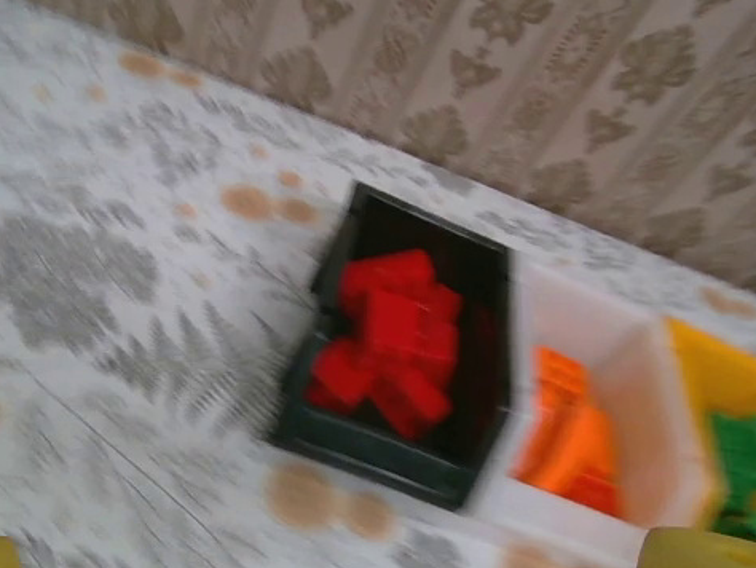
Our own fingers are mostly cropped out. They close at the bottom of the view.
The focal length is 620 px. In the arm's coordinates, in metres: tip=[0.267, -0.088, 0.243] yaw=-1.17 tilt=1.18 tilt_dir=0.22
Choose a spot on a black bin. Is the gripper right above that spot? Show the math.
Black bin: at (369, 452)
Where the gripper would land: below the image
Gap right in the image ≈ 0.104 m
Gap up in the image ≈ 0.132 m
Image right, in the arm's axes = (cos(yaw), sin(yaw)) = (cos(-1.17), sin(-1.17)) = (0.390, -0.921)
Image up, in the arm's axes = (-sin(yaw), cos(yaw)) = (0.921, 0.390)
Move = gap right · image right + gap up · image up = 0.104 · (0.390, -0.921) + 0.132 · (0.921, 0.390) = (0.162, -0.044) m
Goal = tip + move = (0.267, -0.088) + (0.162, -0.044) = (0.429, -0.132) m
Distance to move = √(0.162² + (-0.044)²) = 0.168 m
Lined up (within 0.02 m)? 0.168 ≥ 0.02, so no
